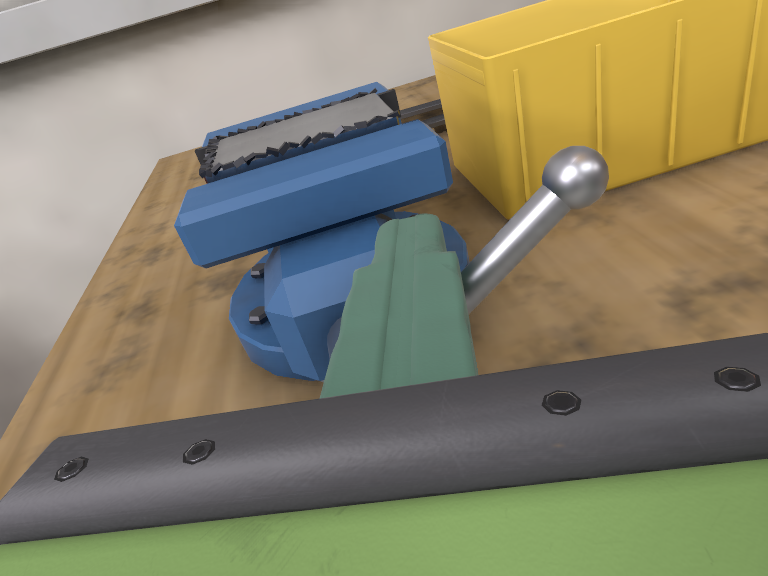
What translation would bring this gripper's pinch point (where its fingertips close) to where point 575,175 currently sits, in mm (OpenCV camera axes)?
(46, -19, -30)

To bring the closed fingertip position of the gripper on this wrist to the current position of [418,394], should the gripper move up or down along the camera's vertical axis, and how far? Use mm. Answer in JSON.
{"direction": "down", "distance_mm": 29}

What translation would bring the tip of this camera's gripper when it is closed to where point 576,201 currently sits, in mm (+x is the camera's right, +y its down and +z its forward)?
(48, -12, -26)

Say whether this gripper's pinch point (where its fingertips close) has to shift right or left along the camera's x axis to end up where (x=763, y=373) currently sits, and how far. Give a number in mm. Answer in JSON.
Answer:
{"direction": "right", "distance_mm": 35}

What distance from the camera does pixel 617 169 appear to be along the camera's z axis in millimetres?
403

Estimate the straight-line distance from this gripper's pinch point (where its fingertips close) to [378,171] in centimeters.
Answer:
5.9

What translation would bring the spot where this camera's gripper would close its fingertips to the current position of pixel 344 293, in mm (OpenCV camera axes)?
(-27, 16, 28)

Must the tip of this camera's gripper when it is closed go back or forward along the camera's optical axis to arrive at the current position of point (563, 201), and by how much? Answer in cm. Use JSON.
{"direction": "back", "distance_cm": 2.4}

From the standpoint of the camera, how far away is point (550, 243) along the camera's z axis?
372mm

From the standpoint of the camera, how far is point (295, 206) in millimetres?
229

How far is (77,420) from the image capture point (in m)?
0.335

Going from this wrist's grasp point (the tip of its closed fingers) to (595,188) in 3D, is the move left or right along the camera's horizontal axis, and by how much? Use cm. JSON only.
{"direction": "right", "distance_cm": 5.3}

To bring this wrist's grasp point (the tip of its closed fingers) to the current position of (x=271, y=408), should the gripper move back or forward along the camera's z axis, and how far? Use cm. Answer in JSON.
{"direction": "back", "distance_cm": 10.5}

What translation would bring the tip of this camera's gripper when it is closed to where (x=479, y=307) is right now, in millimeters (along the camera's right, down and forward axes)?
(50, 26, 146)

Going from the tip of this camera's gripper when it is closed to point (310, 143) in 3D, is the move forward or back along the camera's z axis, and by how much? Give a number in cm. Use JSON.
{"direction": "forward", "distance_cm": 7.1}

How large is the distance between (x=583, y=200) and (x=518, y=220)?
2.0 centimetres

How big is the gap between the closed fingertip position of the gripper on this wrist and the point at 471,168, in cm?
30.1

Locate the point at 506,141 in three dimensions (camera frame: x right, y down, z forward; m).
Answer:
(0.088, -0.105, 0.373)

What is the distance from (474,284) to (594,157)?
53 mm
